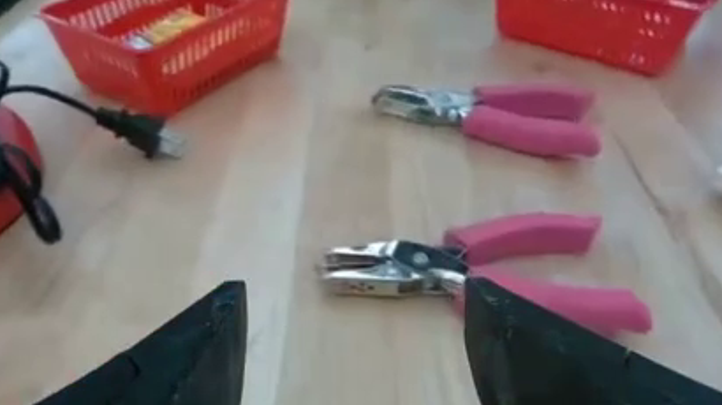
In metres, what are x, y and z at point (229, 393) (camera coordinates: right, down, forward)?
(-0.021, 0.030, 0.088)

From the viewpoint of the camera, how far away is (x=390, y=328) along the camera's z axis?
254 millimetres

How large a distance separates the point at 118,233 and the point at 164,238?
2.6 centimetres

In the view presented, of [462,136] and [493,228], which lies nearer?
[493,228]

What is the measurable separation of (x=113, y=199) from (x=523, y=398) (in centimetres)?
27.9

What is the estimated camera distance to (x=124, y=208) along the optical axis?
30.5cm

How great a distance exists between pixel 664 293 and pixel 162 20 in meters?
0.396

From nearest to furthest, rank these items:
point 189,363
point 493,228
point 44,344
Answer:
point 189,363
point 44,344
point 493,228

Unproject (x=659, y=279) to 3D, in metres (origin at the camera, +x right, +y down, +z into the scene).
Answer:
(0.141, 0.036, 0.287)

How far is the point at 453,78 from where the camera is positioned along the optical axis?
43.2 centimetres

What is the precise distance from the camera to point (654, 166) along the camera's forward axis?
1.171 ft

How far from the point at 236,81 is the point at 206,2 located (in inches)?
4.42

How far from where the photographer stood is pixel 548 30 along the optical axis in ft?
1.526

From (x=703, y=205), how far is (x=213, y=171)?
0.274m

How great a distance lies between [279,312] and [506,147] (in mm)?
183

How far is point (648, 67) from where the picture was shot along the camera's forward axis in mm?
441

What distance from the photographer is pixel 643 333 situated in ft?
0.854

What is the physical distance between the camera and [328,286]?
268 millimetres

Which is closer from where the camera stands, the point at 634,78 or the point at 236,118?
the point at 236,118

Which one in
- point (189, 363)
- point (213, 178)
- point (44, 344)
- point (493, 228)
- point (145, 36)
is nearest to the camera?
point (189, 363)

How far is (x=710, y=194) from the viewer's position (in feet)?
1.114

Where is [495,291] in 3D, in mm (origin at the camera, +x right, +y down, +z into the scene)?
(23, 15, 101)

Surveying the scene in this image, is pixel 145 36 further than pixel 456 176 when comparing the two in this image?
Yes
